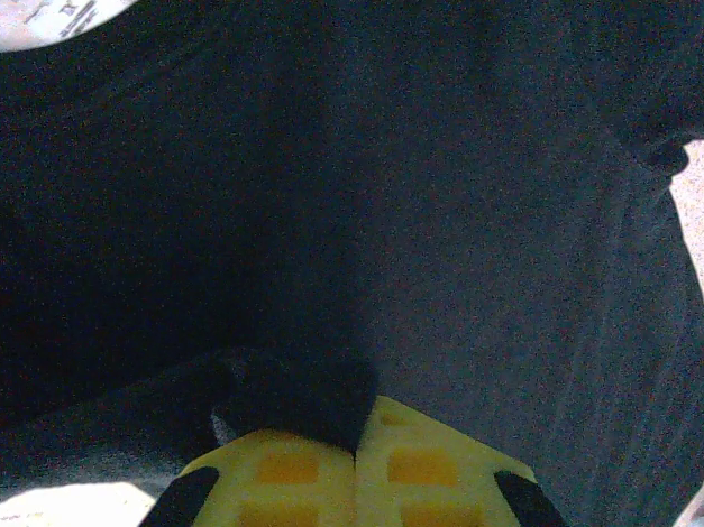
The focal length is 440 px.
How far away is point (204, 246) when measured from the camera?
0.638 feet

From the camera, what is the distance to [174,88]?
0.175 metres

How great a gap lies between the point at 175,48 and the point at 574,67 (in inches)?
8.90

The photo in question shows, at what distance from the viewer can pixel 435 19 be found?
0.711ft

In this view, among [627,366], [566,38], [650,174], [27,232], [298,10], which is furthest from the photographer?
[627,366]

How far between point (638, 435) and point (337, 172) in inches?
15.31

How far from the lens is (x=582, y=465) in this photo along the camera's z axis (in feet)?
1.221

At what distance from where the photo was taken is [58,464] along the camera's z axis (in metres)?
0.160

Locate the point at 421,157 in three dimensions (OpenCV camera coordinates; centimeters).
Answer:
(3.7, -5.6, 23.0)

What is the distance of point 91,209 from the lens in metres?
0.172

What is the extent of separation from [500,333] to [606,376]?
0.137m

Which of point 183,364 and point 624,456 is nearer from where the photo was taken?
point 183,364

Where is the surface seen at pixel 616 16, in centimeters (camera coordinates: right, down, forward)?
(16.3, -15.2, 26.7)

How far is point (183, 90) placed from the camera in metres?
0.176

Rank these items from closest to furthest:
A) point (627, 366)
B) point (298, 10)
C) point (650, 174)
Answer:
1. point (298, 10)
2. point (650, 174)
3. point (627, 366)

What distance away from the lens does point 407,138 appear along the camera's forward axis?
224 millimetres

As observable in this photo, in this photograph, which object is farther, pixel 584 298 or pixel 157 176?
pixel 584 298

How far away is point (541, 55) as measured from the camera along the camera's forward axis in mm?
251

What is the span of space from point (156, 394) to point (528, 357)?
9.55 inches

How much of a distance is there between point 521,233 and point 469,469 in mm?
235

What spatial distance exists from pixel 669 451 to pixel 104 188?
54.2 cm

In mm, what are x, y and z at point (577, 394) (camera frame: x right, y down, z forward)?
(178, 103, 343)

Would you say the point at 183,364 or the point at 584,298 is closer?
the point at 183,364
